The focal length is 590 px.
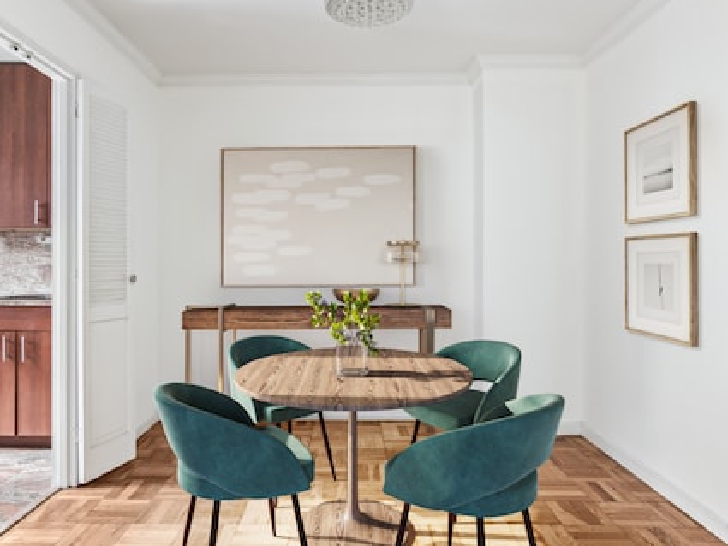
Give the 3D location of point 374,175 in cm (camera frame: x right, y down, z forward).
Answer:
(7, -73, 442)

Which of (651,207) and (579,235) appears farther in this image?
(579,235)

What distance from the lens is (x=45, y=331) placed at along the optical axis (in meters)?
3.69

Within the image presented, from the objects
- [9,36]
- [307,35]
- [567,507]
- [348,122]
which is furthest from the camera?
[348,122]

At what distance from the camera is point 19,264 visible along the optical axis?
14.0 ft

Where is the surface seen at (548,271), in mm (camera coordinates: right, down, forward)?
(1280, -13, 4171)

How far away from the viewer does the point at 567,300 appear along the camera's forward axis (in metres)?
4.18

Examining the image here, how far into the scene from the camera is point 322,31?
142 inches

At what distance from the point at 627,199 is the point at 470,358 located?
1.33 m

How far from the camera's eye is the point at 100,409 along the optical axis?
11.0ft

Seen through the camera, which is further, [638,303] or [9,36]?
[638,303]

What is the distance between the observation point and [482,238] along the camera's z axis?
13.8 feet

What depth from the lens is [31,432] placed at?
376cm

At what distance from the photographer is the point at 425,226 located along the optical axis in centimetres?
452

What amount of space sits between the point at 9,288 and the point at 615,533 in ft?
13.7

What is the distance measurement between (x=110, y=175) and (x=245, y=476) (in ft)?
7.35

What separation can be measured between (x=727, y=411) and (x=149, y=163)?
3.79m

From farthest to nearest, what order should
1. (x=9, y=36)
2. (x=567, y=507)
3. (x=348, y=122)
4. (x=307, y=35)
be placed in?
(x=348, y=122) > (x=307, y=35) > (x=567, y=507) > (x=9, y=36)

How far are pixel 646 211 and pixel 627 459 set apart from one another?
1.46 m

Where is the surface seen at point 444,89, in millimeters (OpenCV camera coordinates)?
(608, -1395, 4521)

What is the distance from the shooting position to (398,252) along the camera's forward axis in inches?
171

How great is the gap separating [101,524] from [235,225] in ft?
7.51

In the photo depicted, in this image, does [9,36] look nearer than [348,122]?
Yes
